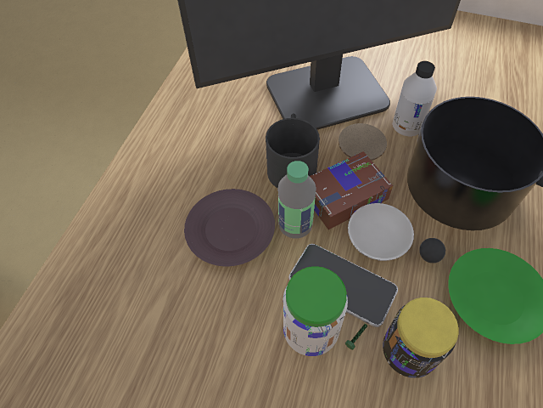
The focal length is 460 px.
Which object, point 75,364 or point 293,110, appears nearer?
point 75,364

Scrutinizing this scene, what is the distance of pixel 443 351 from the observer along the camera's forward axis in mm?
539

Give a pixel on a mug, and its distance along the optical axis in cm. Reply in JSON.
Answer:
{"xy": [291, 144], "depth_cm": 82.9}

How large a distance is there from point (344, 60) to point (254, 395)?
2.275 ft

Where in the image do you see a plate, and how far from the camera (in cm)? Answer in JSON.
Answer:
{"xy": [229, 227], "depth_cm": 76.2}

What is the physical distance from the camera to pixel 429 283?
0.701 m

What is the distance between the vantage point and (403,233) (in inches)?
29.02

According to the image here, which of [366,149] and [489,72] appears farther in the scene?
[489,72]

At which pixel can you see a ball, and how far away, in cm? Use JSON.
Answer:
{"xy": [432, 250], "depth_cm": 69.1}

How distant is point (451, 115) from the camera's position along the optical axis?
793mm

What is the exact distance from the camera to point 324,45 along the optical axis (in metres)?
0.826

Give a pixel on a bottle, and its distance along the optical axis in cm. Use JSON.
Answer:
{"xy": [296, 201], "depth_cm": 66.4}

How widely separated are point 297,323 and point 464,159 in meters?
0.482

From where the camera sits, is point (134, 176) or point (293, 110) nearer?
point (134, 176)

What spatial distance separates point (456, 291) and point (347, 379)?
0.212m

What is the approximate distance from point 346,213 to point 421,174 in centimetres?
13.7

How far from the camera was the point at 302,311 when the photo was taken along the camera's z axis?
54.6 cm

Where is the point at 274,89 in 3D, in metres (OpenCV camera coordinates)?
(0.006, -0.232, 0.933)

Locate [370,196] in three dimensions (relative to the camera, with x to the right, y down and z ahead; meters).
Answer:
(0.162, -0.012, 0.745)

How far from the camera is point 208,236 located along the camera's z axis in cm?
75.3

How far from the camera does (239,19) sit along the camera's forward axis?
2.390 feet
